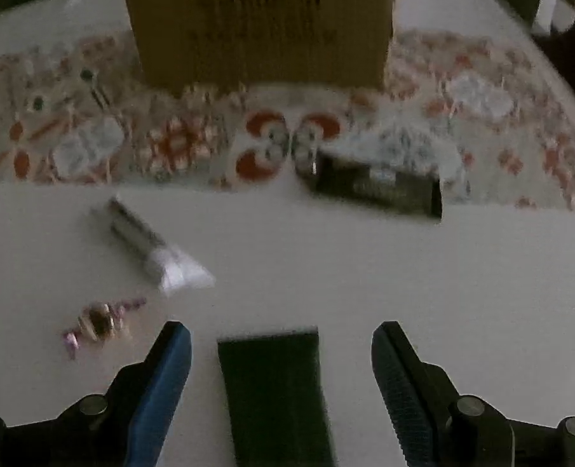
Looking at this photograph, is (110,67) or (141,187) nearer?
(141,187)

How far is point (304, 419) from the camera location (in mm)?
169

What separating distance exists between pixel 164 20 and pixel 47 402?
0.30m

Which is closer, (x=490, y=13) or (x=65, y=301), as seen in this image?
(x=65, y=301)

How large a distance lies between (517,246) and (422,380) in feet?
0.64

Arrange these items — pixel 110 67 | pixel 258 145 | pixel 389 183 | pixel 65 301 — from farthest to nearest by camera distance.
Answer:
pixel 110 67, pixel 258 145, pixel 389 183, pixel 65 301

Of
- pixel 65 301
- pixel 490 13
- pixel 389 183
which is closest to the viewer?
pixel 65 301

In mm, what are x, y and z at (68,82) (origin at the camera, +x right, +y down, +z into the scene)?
(-254, -174, 379)

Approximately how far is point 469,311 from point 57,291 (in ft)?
0.84

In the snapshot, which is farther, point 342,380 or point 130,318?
point 130,318

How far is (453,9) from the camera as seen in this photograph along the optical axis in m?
0.47

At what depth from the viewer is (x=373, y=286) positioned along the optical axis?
0.22 m

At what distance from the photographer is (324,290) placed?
0.726ft

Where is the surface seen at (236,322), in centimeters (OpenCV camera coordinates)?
(-2.8, 4.9, 21.1)

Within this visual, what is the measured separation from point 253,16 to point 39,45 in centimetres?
42.1

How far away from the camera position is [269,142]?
0.972 ft

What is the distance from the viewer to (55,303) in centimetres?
21.7

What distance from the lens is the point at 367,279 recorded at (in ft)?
0.74

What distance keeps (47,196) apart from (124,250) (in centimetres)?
10.2

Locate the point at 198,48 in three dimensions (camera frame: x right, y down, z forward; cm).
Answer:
(-7.8, -16.3, 31.3)

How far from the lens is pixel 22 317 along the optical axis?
211 mm

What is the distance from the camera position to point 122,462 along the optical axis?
0.06 meters

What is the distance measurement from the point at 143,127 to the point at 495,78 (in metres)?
0.36
